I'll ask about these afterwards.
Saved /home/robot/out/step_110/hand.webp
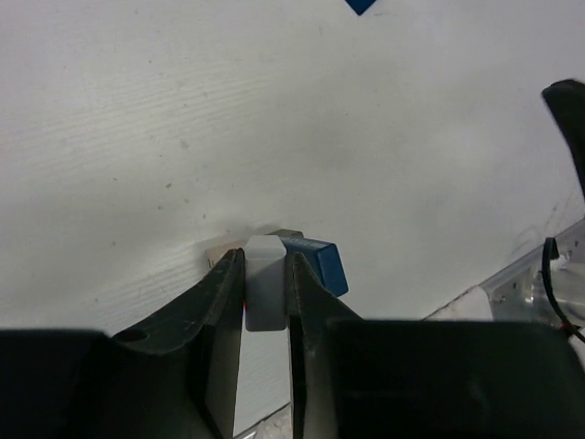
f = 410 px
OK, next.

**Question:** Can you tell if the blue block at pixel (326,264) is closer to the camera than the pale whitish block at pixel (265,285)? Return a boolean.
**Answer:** False

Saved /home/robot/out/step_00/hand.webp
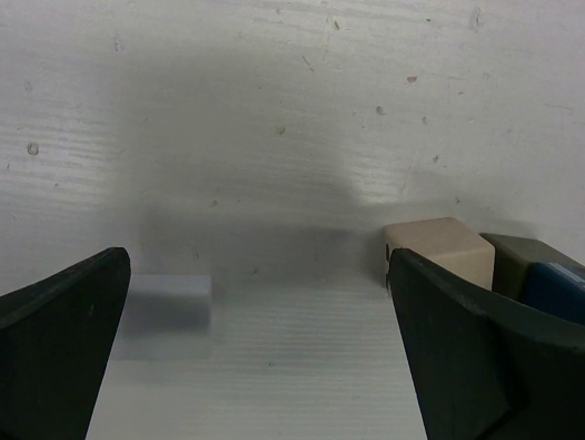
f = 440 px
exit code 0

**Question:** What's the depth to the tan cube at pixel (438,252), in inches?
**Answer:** It's 5.8 inches away.

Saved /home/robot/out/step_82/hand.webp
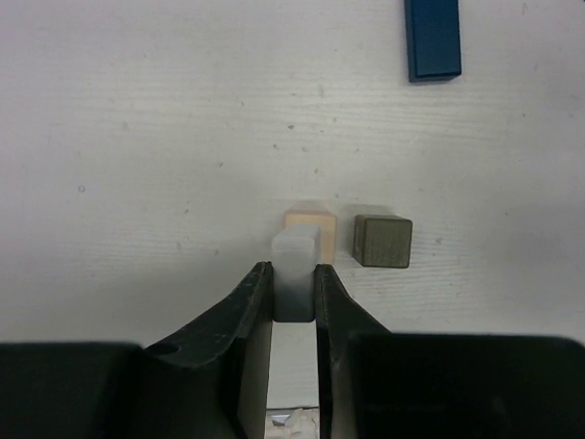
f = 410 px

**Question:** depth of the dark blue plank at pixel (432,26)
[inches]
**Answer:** 9.6 inches, roughly.

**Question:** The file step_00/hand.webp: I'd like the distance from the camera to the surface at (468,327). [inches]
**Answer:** 3.6 inches from the camera.

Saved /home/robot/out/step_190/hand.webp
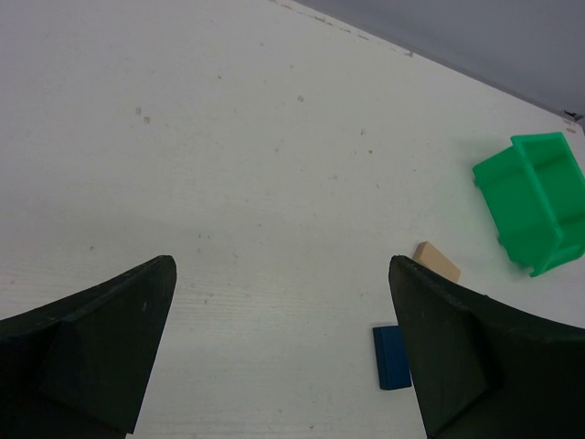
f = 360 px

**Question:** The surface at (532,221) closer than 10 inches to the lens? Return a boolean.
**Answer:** False

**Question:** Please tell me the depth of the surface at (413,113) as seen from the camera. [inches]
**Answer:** Maybe 20.5 inches.

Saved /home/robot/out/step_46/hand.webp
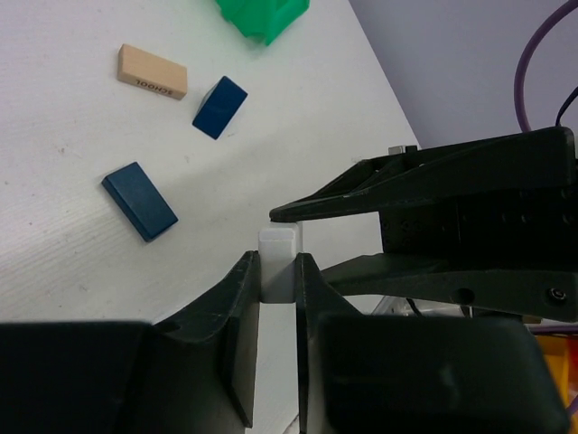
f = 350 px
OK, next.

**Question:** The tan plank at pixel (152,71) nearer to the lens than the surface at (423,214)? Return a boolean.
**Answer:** False

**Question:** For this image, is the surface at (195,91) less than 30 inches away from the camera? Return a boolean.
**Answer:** True

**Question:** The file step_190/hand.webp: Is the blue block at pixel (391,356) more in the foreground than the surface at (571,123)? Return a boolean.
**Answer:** True

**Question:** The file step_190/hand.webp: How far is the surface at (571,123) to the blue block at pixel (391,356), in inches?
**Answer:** They're about 27.6 inches apart.

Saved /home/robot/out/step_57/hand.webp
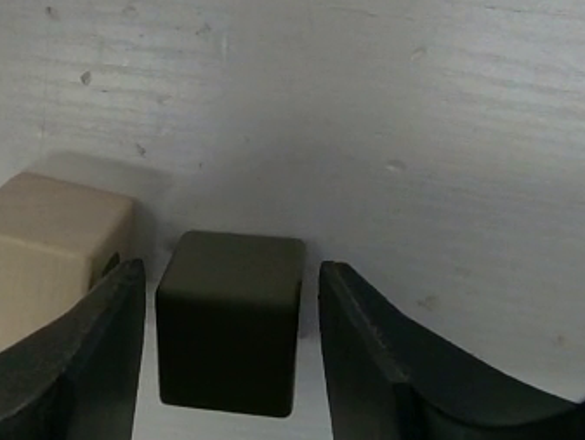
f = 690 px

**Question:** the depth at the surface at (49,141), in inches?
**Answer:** It's 6.0 inches away.

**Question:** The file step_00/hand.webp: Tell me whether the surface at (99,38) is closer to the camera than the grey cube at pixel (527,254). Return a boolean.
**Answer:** True

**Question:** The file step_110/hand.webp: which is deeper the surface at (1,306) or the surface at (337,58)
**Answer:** The surface at (337,58).

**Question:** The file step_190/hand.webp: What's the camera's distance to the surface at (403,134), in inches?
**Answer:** I'd estimate 19.5 inches.

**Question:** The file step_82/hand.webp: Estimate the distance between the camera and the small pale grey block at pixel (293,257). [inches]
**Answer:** Close to 5.6 inches.

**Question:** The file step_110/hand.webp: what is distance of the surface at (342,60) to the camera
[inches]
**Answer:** Roughly 12.8 inches from the viewpoint.

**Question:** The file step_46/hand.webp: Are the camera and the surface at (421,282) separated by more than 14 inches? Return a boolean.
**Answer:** False

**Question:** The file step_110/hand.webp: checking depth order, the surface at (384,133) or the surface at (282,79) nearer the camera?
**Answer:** The surface at (282,79) sits closer.

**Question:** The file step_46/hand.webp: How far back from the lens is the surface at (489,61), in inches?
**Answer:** It's about 23.8 inches away.

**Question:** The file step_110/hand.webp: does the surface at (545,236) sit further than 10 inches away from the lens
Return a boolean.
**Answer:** True

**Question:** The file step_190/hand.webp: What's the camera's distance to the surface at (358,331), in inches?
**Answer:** The surface at (358,331) sits about 14.3 inches away.

